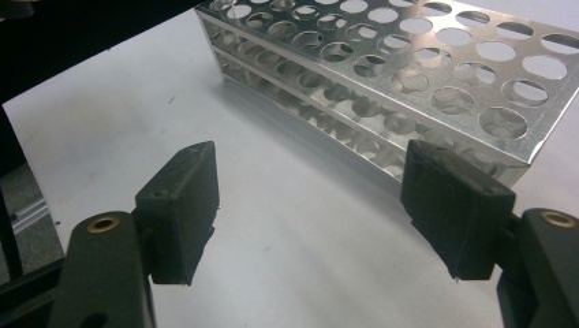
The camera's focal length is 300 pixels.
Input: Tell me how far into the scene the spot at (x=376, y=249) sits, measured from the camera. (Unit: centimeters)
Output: 17.7 centimeters
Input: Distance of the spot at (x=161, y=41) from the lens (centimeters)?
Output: 35.4 centimeters
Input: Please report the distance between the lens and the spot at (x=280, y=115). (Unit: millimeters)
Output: 254 millimeters
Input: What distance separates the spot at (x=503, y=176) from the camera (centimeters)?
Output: 12.7 centimeters
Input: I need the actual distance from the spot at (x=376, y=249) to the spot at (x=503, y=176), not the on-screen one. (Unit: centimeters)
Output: 7.8 centimeters
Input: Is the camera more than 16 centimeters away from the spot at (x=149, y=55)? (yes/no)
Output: Yes
